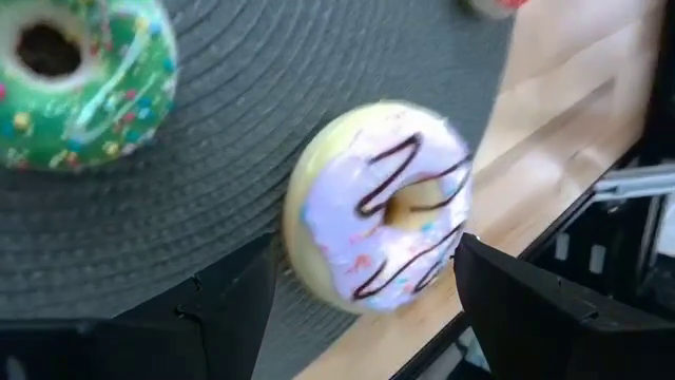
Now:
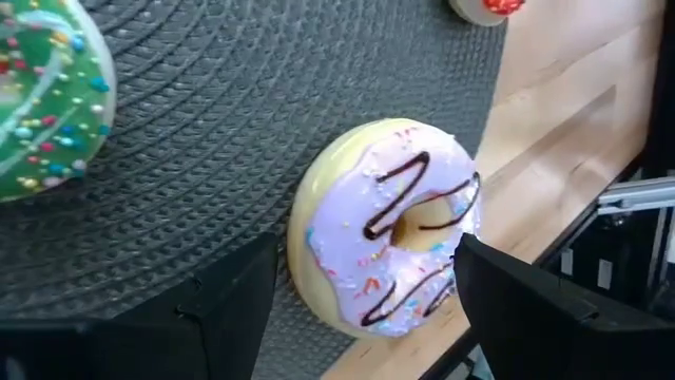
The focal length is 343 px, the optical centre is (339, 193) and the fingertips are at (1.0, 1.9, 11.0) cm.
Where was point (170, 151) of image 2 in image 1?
[213, 127]
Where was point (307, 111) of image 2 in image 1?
[331, 95]
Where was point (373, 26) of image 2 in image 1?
[394, 17]
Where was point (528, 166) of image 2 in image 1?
[530, 151]
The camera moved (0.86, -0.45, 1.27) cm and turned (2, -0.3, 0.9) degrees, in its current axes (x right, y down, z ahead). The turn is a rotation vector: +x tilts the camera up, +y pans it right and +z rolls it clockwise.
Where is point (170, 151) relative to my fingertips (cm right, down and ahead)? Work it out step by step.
In image 1: (213, 127)
Lens distortion: small
Corrected for the turn = (213, 127) rotated by (-2, 0.3, -0.9) degrees = (215, 141)
Parallax in x = 215 - 170 = 45 px
Pixels from centre = 215 - 339 = -124 px
Depth = (focal length × move right - pixels from centre × move ahead) / parallax = (343 × 0.86 - (-124) × 1.27) / 45 = (294.98 - (-157.48)) / 45 = 452.46 / 45 = 10.1 cm
Right of the camera = (x - centre x) × depth / focal length = (170 - 339) × 10.1 / 343 = -5.0 cm
Down from the camera = (y - centre y) × depth / focal length = (151 - 193) × 10.1 / 343 = -1.2 cm
From the fingertips = (right, down, depth) - fingertips = (-5.0, -1.2, 10.1) - (1.0, 1.9, 11.0) = (-6.0, -3.1, -0.9) cm
If I closed now, would that point be between the fingertips? no
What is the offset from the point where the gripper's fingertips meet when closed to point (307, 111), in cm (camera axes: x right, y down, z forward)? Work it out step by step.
In image 1: (331, 95)
Lens distortion: small
Corrected for the turn = (331, 95) rotated by (-2, 0.3, -0.9) degrees = (331, 108)
Parallax in x = 331 - 307 = 24 px
Pixels from centre = 331 - 339 = -8 px
Depth = (focal length × move right - pixels from centre × move ahead) / parallax = (343 × 0.86 - (-8) × 1.27) / 24 = (294.98 - (-10.16)) / 24 = 305.14 / 24 = 12.7 cm
Right of the camera = (x - centre x) × depth / focal length = (307 - 339) × 12.7 / 343 = -1.2 cm
Down from the camera = (y - centre y) × depth / focal length = (111 - 193) × 12.7 / 343 = -3.0 cm
From the fingertips = (right, down, depth) - fingertips = (-1.2, -3.0, 12.7) - (1.0, 1.9, 11.0) = (-2.2, -4.9, 1.7) cm
If I closed now, would that point be between the fingertips? no
